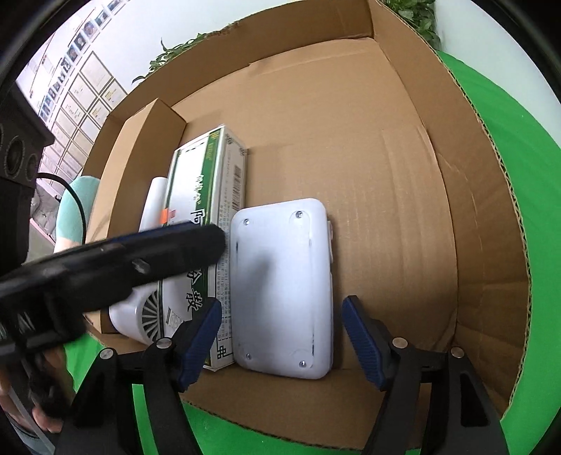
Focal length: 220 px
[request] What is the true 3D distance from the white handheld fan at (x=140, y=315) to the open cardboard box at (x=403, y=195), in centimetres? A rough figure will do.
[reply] Around 21 centimetres.
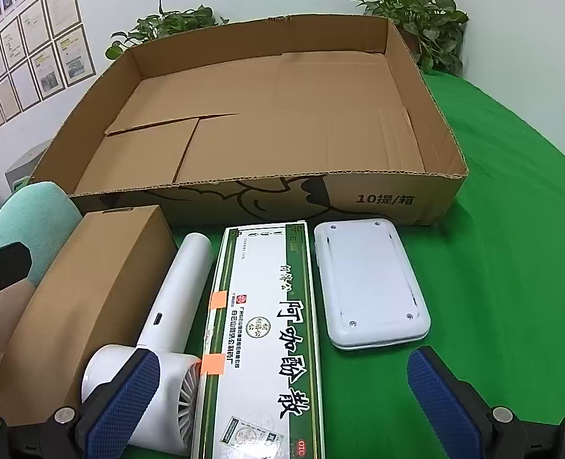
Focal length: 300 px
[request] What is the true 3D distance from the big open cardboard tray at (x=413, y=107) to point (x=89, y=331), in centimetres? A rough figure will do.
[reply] Around 42 centimetres.
